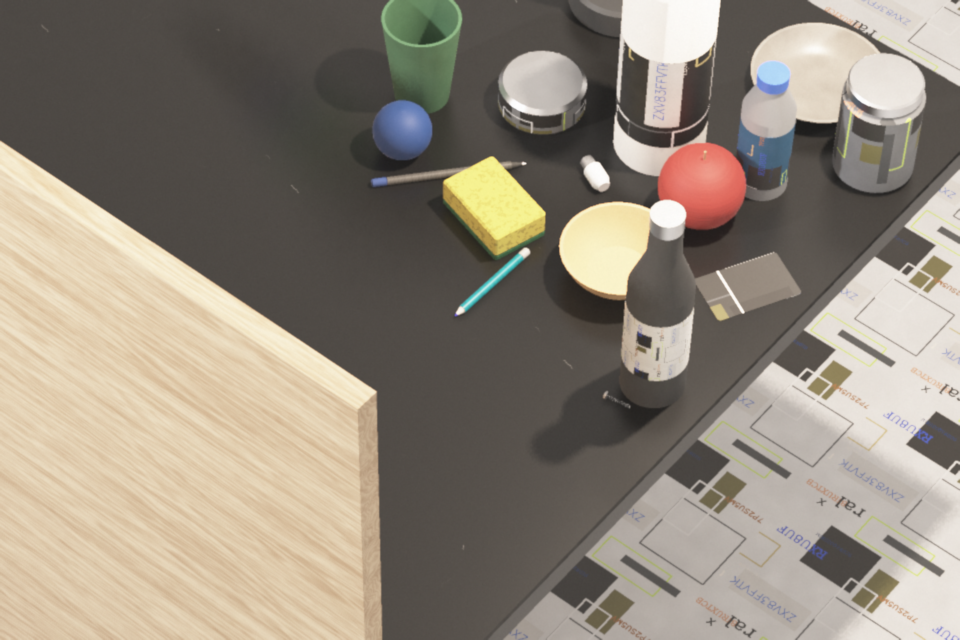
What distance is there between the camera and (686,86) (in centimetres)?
285.1

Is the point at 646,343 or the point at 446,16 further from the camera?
the point at 446,16

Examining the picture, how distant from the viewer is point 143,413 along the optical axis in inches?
93.61

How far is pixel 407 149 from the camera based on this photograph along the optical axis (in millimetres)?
2917

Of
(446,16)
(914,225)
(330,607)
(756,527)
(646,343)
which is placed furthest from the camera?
(914,225)

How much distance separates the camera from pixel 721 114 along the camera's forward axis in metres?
2.994

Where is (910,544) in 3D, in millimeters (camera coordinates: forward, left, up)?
(3669, -511, -266)

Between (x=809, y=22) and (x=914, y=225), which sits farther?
(x=914, y=225)

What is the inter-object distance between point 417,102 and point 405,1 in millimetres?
98

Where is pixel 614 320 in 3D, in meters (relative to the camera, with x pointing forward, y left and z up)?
(2.831, -0.123, 0.000)

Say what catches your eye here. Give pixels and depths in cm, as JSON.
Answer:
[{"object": "sponge", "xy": [494, 208], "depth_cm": 287.2}, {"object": "jar", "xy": [879, 123], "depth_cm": 285.2}]

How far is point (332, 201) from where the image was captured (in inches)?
114.87

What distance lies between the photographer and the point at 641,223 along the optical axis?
2875mm

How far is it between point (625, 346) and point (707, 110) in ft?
0.984

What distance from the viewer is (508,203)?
113.22 inches

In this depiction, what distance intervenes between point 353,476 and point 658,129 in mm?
785

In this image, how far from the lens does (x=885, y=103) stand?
2.842m

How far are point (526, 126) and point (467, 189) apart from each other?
0.116 metres
